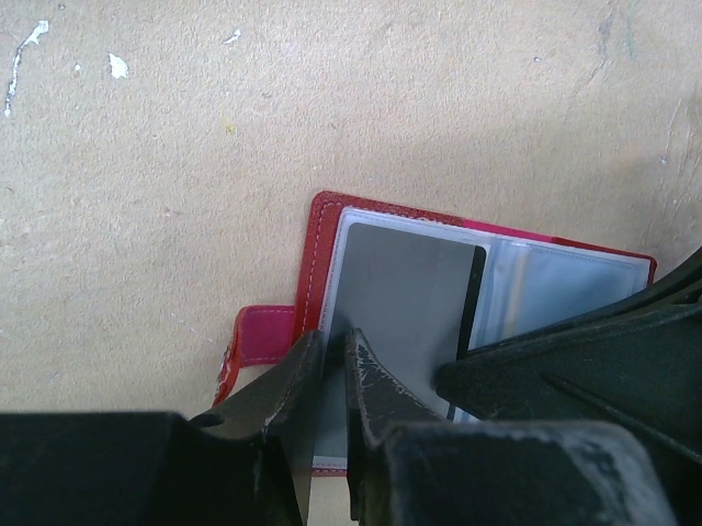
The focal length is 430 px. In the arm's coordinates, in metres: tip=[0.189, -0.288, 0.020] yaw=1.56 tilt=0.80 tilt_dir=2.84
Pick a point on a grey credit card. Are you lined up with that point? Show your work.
Grey credit card: pixel (400, 296)
Where the gripper would land if it went straight down: (330, 335)
Offset right in the image ≈ 0.026 m
Offset up in the image ≈ 0.013 m
Image right, in the arm's axes = (cos(yaw), sin(yaw)) = (cos(1.56), sin(1.56)) = (0.011, 1.000)
Image up, in the arm's axes = (-sin(yaw), cos(yaw)) = (-1.000, 0.011)
Move = offset right × image right + offset up × image up = 0.026 × (0.011, 1.000) + 0.013 × (-1.000, 0.011) = (-0.013, 0.026) m
Target = tip + move = (0.189, -0.288) + (-0.013, 0.026) = (0.176, -0.262) m
Length of the move = √((-0.013)² + 0.026²) = 0.029 m
Lined up (within 0.02 m)? 0.029 ≥ 0.02, so no
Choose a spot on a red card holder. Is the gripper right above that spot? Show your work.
Red card holder: pixel (318, 236)
Where the gripper would land if it went straight down: (330, 335)
Offset right in the image ≈ -0.003 m
Offset up in the image ≈ 0.036 m
Image right, in the arm's axes = (cos(yaw), sin(yaw)) = (cos(1.56), sin(1.56)) = (0.011, 1.000)
Image up, in the arm's axes = (-sin(yaw), cos(yaw)) = (-1.000, 0.011)
Move = offset right × image right + offset up × image up = -0.003 × (0.011, 1.000) + 0.036 × (-1.000, 0.011) = (-0.036, -0.003) m
Target = tip + move = (0.189, -0.288) + (-0.036, -0.003) = (0.153, -0.291) m
Length of the move = √((-0.036)² + (-0.003)²) = 0.036 m
Lined up (within 0.02 m)? 0.036 ≥ 0.02, so no
